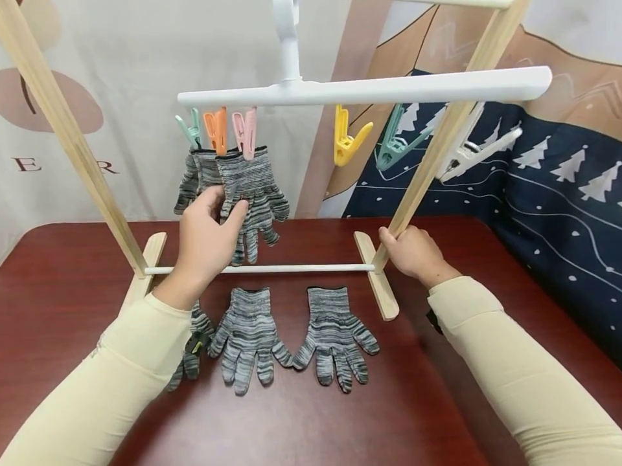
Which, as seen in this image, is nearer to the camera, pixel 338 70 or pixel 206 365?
pixel 206 365

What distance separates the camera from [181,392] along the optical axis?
0.395m

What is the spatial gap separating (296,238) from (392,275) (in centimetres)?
20.8

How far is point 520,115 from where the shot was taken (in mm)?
575

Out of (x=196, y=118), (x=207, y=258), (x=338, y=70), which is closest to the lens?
(x=207, y=258)

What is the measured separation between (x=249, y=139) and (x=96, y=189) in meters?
0.203

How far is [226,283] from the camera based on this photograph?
1.794 feet

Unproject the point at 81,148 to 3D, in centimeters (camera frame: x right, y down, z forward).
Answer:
(-25.4, -10.5, 31.8)

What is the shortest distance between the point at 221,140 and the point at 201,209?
0.101m

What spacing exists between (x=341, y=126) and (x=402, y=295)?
0.388 metres

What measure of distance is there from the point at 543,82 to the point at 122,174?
58.2 centimetres

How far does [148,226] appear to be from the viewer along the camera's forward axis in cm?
68.1

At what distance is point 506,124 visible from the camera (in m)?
0.590

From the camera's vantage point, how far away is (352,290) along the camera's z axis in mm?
569

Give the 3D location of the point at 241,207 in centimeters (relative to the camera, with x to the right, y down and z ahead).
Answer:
(-8.8, -3.5, 37.7)

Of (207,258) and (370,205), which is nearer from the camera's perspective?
(207,258)

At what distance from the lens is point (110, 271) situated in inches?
20.46

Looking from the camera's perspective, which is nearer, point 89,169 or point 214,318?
point 89,169

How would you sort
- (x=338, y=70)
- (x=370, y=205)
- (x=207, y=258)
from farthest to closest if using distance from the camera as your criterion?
1. (x=370, y=205)
2. (x=338, y=70)
3. (x=207, y=258)

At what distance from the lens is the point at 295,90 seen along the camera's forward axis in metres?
0.275

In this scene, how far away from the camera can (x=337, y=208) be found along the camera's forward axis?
0.692 meters

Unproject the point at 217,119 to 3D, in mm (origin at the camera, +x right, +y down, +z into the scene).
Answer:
(-114, -152, 361)

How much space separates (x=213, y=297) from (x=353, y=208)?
1.214 feet
